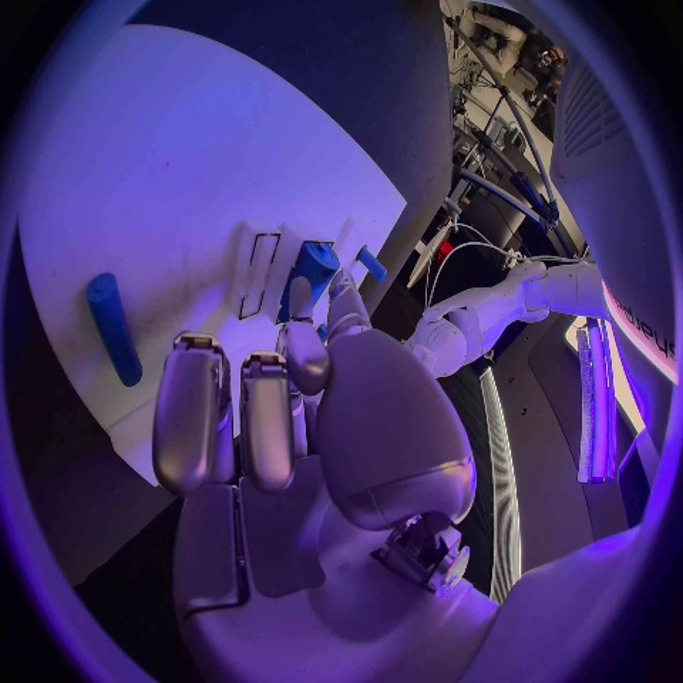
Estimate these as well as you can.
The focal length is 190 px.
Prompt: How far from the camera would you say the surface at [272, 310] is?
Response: The depth is 148mm.

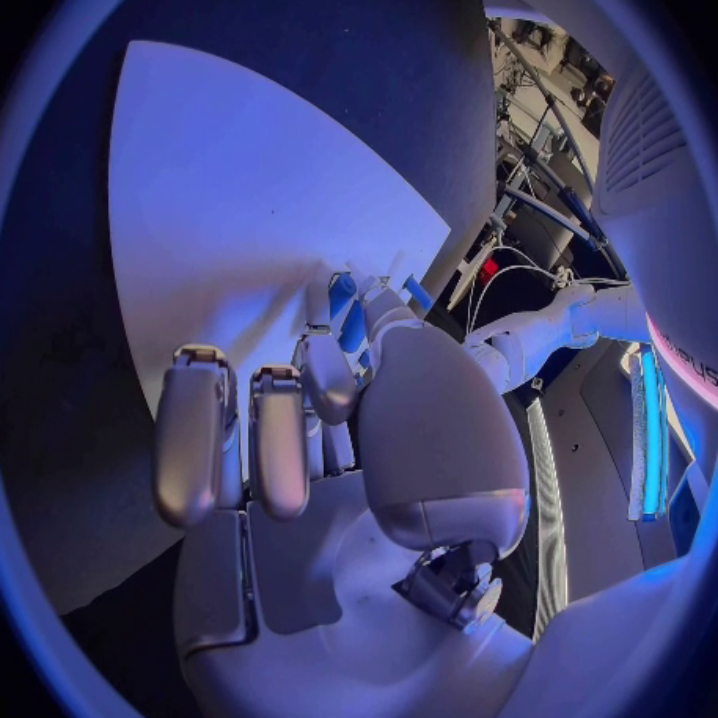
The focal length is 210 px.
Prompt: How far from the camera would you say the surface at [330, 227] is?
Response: The depth is 118mm.

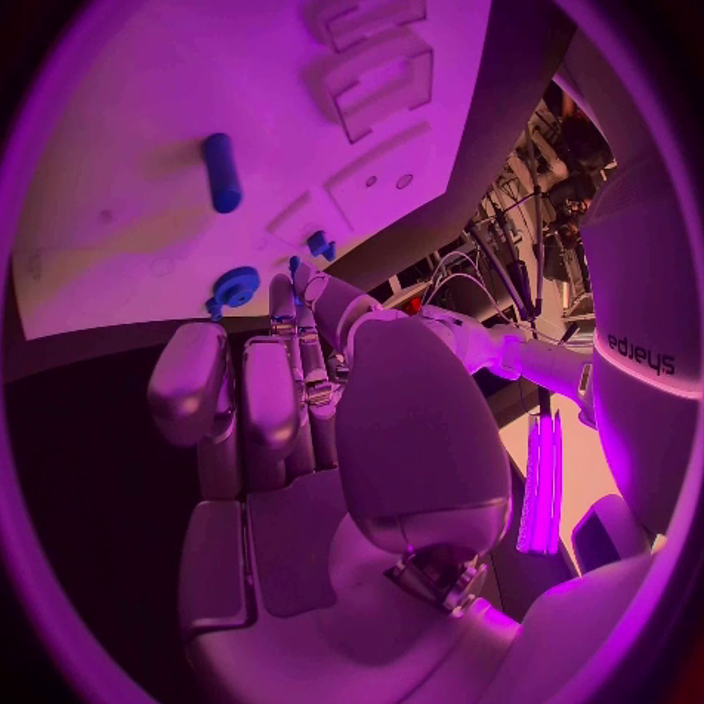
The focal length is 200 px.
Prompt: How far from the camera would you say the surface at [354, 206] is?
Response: The depth is 211mm.

